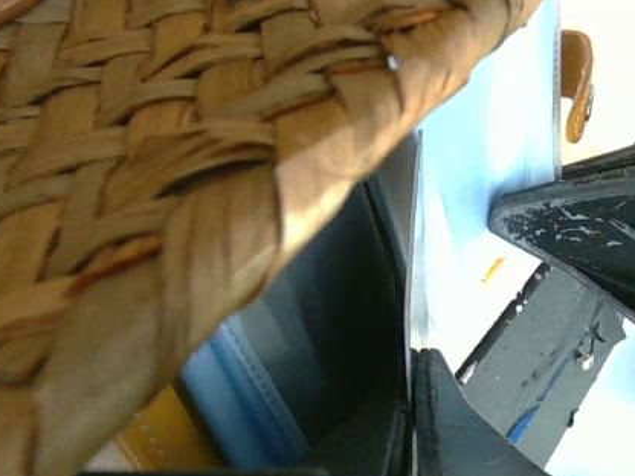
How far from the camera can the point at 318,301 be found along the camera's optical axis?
13.7 centimetres

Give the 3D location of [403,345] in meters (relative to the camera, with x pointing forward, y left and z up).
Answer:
(0.141, -0.019, -0.023)

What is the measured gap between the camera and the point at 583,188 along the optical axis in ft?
0.564

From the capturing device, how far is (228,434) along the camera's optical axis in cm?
12.2

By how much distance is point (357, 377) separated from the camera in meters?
0.151

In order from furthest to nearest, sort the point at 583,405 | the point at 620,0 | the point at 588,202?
the point at 583,405, the point at 620,0, the point at 588,202

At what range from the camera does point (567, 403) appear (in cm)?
31.1

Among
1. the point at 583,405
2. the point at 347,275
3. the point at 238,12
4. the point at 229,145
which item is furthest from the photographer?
the point at 583,405

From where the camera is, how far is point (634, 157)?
171mm

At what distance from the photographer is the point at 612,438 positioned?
1.417 feet

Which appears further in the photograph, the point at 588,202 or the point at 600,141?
the point at 600,141

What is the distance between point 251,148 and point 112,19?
0.044m

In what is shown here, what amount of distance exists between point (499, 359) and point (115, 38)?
19.3cm

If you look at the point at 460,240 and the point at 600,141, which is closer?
the point at 460,240

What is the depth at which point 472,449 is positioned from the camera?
8.6cm

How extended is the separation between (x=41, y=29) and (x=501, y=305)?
18.3cm

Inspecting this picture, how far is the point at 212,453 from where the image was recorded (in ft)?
0.409

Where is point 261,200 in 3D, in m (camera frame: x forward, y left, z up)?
(0.050, 0.004, 0.003)

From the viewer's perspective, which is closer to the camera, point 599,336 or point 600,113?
point 600,113

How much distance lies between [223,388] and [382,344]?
1.85 inches

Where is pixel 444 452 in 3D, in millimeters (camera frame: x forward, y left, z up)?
(85, -17, -29)

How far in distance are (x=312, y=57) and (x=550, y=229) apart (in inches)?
5.45
